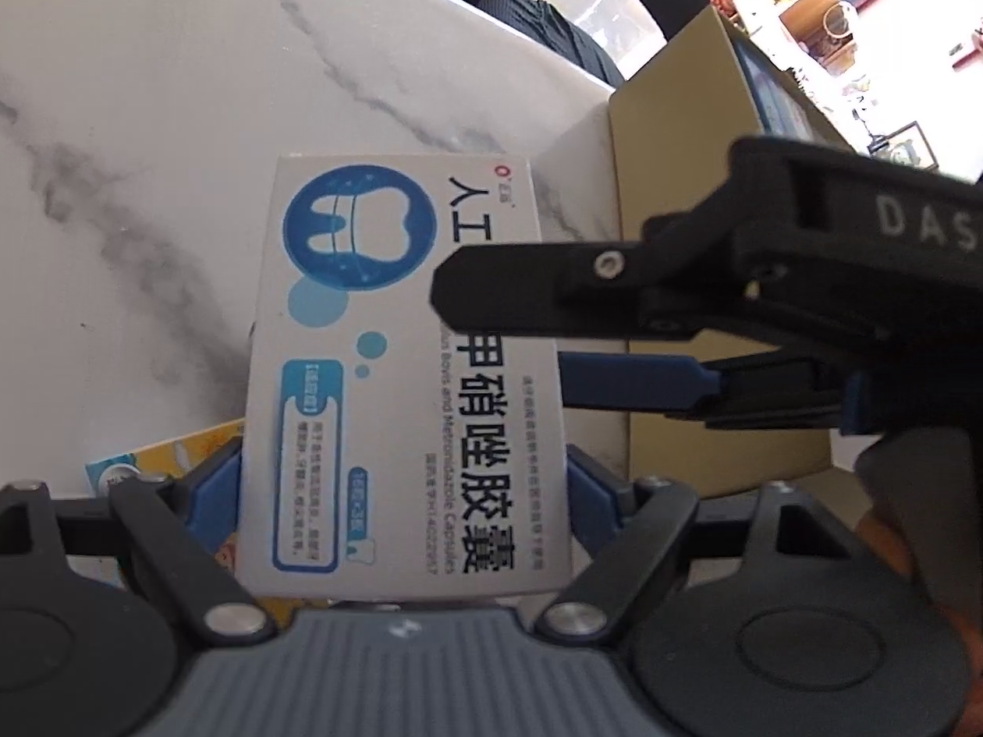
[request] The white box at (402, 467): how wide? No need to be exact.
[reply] Best guess: 8 cm.
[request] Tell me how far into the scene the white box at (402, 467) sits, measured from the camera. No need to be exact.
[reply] The camera is 13 cm from the white box at (402, 467).
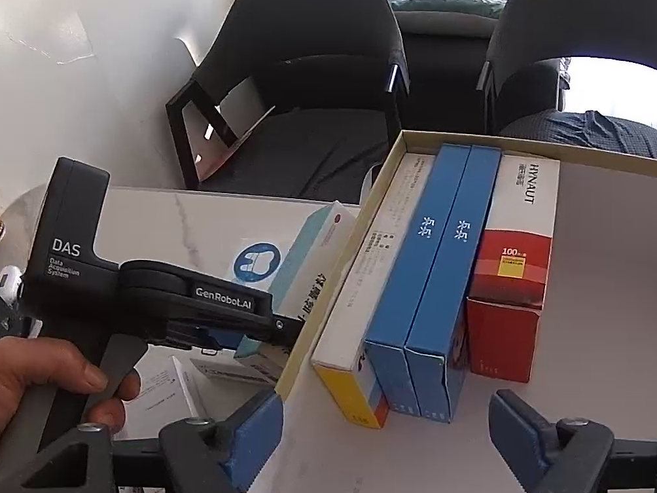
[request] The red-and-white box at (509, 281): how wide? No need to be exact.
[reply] Best guess: 4 cm.
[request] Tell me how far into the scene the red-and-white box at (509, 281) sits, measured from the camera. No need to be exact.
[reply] The camera is 29 cm from the red-and-white box at (509, 281).
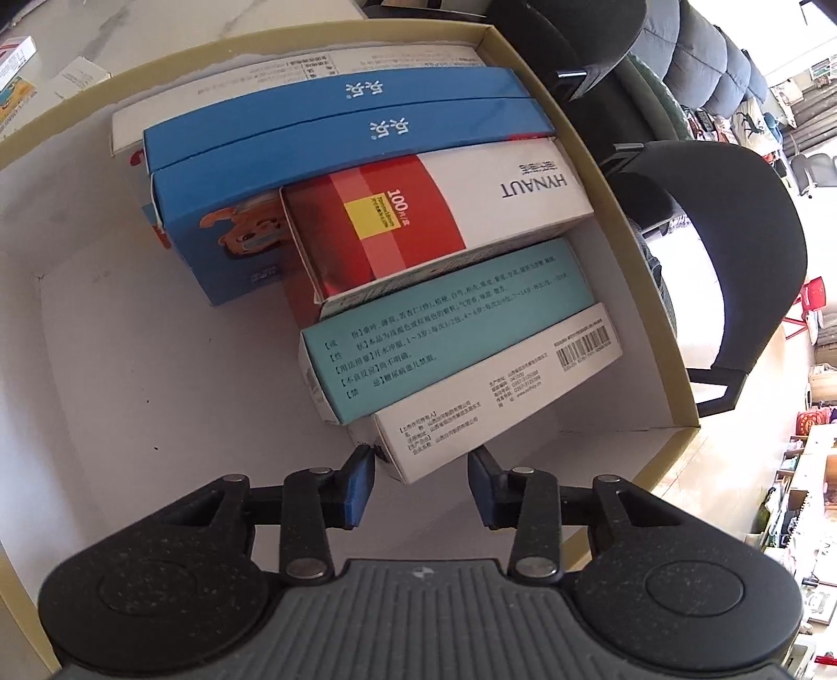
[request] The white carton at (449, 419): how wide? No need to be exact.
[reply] Best guess: 3 cm.
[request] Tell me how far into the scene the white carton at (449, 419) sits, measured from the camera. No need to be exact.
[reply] The camera is 15 cm from the white carton at (449, 419).
